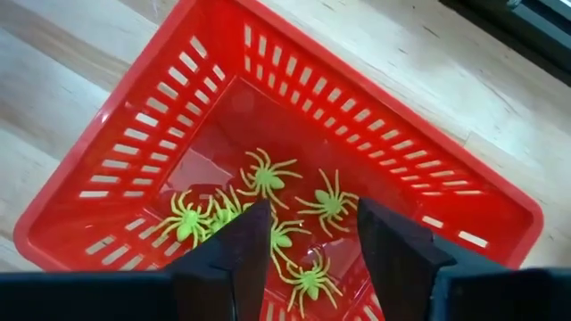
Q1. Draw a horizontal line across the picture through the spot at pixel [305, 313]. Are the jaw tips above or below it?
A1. Above

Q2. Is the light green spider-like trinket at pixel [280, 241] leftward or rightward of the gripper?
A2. Left

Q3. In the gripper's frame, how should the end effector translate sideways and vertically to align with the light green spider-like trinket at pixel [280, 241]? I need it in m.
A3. Left: 0.016 m / down: 0.037 m

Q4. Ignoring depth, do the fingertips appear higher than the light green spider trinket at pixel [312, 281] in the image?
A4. Yes

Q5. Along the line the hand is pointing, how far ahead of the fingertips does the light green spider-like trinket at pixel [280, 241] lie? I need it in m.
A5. Roughly 0.031 m

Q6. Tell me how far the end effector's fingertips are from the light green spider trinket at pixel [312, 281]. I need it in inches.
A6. Roughly 2.5 in

